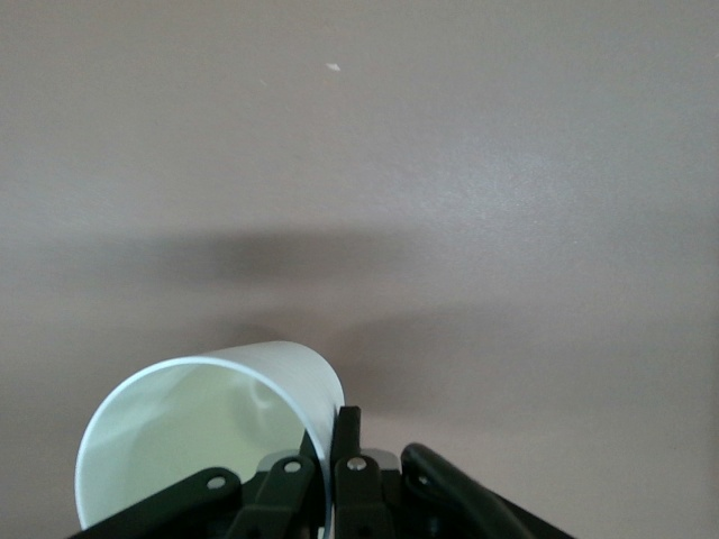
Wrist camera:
camera-to-point [556, 285] distance	24 centimeters
true distance point [556, 285] to point [495, 506]	17 centimeters
more remote of point [495, 506] and point [535, 420]	Point [535, 420]
Distance (point [71, 313], point [314, 522])	22 centimeters
measured depth of point [258, 79]	24 centimeters
spatial distance point [649, 122] to point [258, 79]	21 centimeters
point [71, 313] distance to camera	26 centimeters
